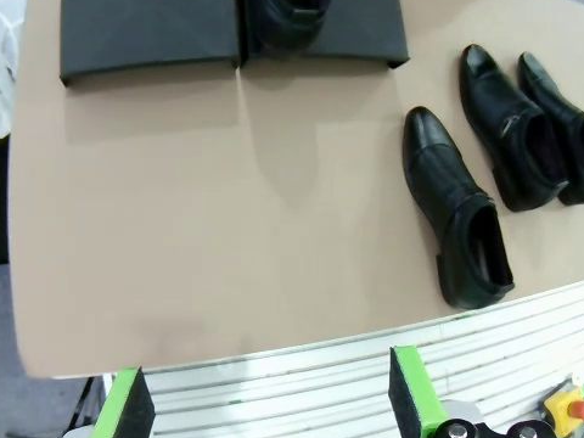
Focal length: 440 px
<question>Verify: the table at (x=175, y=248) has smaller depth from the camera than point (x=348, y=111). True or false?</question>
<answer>true</answer>
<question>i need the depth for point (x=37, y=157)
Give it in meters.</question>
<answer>about 0.482 m</answer>
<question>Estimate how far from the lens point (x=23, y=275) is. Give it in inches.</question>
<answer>about 17.7 in</answer>
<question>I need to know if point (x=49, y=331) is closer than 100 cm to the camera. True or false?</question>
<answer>true</answer>
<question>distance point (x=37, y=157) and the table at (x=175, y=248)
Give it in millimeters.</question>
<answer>about 214 mm</answer>
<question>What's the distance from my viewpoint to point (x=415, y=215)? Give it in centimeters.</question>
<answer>about 56.8 cm</answer>
